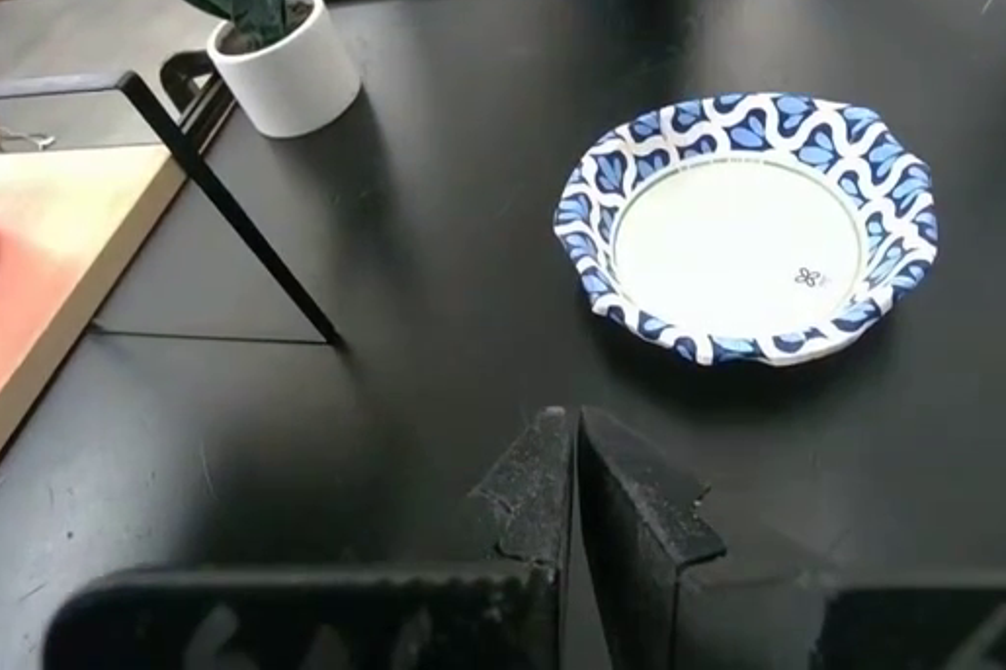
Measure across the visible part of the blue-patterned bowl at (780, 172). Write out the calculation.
Physical size ~ 17.1 cm
Edge pixels: (555, 229), (936, 229)
Apparent size = 936 - 555 = 381 px
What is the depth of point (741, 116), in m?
0.361
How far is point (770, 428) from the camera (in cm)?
28.7
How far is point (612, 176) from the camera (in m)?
0.356
